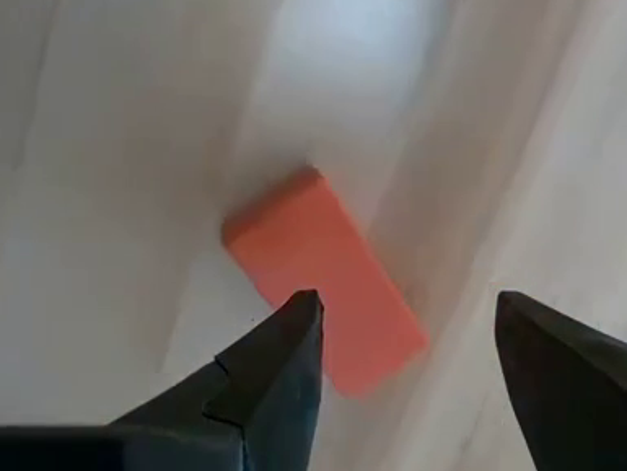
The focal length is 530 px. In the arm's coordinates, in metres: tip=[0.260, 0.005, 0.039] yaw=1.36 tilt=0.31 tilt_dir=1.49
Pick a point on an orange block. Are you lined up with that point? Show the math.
Orange block: at (295, 242)
Where the gripper would land: (362, 255)
Gap right in the image ≈ -0.018 m
Gap up in the image ≈ 0.005 m
Image right, in the arm's axes = (cos(yaw), sin(yaw)) = (cos(1.36), sin(1.36)) = (0.209, 0.978)
Image up, in the arm's axes = (-sin(yaw), cos(yaw)) = (-0.978, 0.209)
Move = gap right · image right + gap up · image up = -0.018 · (0.209, 0.978) + 0.005 · (-0.978, 0.209) = (-0.009, -0.017) m
New position = tip + move = (0.260, 0.005) + (-0.009, -0.017) = (0.251, -0.012) m
Length of the move = √((-0.009)² + (-0.017)²) = 0.019 m
Lined up (within 0.02 m)? 0.019 < 0.02, so yes
